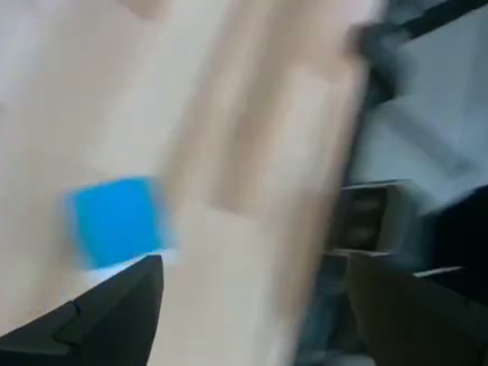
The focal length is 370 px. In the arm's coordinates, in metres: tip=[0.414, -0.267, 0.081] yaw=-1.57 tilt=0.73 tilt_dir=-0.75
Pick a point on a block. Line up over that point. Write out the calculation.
Block: at (114, 220)
Spot straight below the gripper: (154, 268)
Gap right in the picture ≈ -0.030 m
Gap up in the picture ≈ 0.019 m
Picture right, in the arm's axes = (cos(yaw), sin(yaw)) = (cos(-1.57), sin(-1.57)) = (0.001, -1.000)
Picture up, in the arm's axes = (-sin(yaw), cos(yaw)) = (1.000, 0.001)
Move = gap right * picture right + gap up * picture up = -0.030 * (0.001, -1.000) + 0.019 * (1.000, 0.001) = (0.019, 0.030) m
Goal = tip + move = (0.414, -0.267) + (0.019, 0.030) = (0.433, -0.237) m
Length of the move = sqrt(0.019^2 + 0.030^2) = 0.036 m
Lined up already (within 0.02 m)? 0.036 >= 0.02, so no
